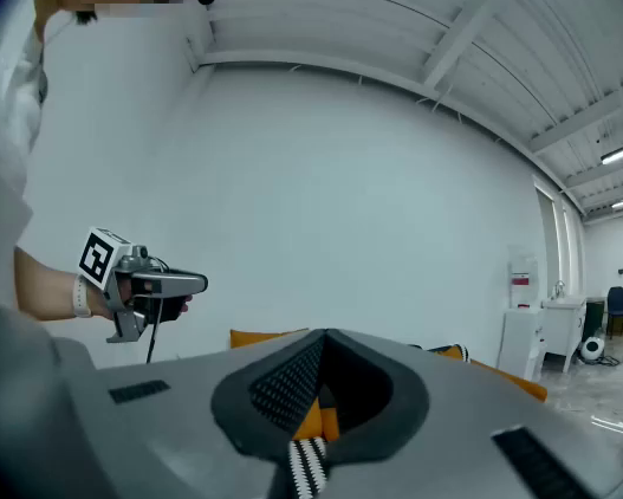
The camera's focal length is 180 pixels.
depth of the spot at [345, 215]	98.1 cm
closer to viewer the spot at [362, 291] vs the spot at [352, 82]	the spot at [362, 291]
the spot at [395, 103] distance to camera	112.1 cm
depth reading for the spot at [376, 244]	97.9 cm
the spot at [182, 128] depth estimate	91.9 cm
the spot at [332, 141] camera distance	102.7 cm
distance between the spot at [345, 215] and the spot at [376, 244]	24.1 cm
